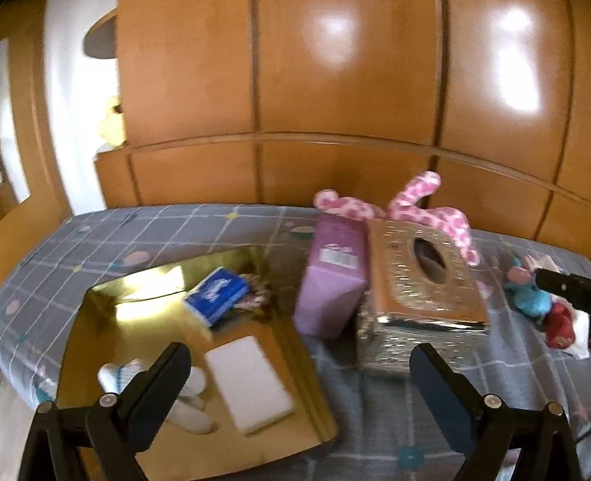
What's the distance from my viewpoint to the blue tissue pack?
30.4 cm.
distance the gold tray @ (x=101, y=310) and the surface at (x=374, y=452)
40.9 cm.
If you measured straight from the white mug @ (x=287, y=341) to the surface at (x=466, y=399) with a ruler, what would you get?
White mug not visible.
